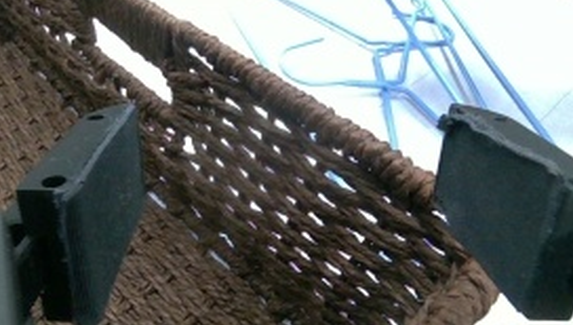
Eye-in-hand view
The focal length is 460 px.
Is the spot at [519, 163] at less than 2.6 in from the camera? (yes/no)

No

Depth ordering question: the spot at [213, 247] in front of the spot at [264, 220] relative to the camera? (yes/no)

No

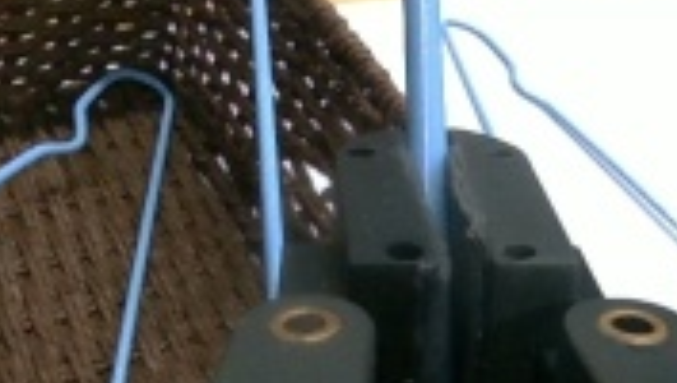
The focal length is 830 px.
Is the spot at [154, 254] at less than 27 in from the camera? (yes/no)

Yes

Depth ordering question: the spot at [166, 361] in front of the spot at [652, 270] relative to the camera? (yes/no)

Yes

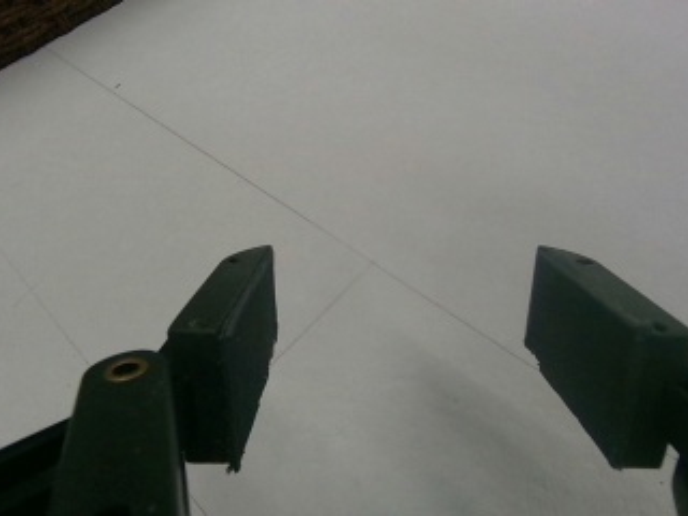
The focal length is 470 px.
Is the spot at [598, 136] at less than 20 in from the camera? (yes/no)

Yes

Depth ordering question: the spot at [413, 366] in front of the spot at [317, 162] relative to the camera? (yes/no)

Yes

